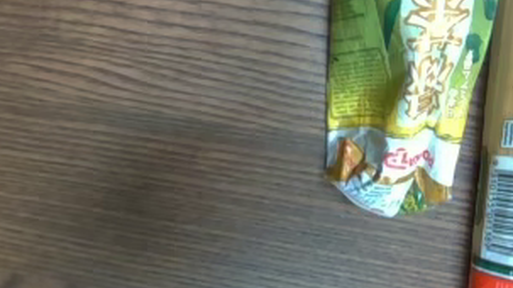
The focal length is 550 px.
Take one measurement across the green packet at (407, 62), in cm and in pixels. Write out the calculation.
Physical span ≈ 6.1 cm
Opposite edges: (330, 52), (478, 72)
Apparent span = √((478 − 330)² + (72 − 52)²) = 149 px
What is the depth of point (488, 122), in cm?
22.5
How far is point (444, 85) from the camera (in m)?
0.197
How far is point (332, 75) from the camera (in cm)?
24.0
